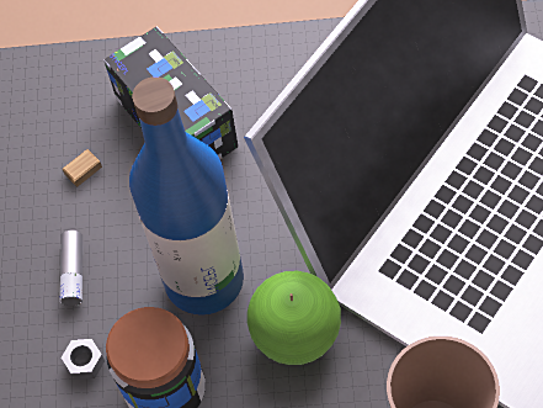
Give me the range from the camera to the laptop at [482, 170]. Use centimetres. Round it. Its depth is about 109 cm.
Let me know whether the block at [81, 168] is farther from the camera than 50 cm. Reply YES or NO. YES
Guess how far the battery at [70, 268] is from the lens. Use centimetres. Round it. I'd estimate 105 cm.
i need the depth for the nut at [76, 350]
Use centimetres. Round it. Close to 102 cm.
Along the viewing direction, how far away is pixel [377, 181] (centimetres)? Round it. It's 103 cm away.
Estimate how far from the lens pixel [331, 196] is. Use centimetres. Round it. Roughly 98 cm.
